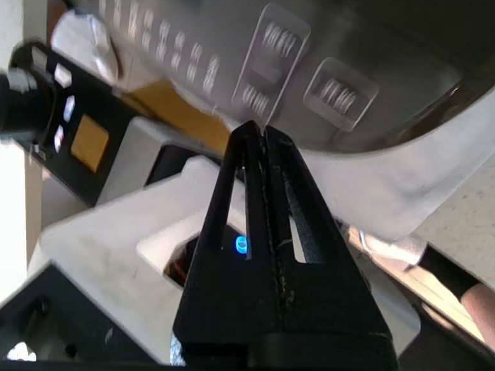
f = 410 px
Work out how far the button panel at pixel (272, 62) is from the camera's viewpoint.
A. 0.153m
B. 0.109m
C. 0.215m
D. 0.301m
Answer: A. 0.153m
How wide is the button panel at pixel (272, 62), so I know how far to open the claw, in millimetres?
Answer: 19mm
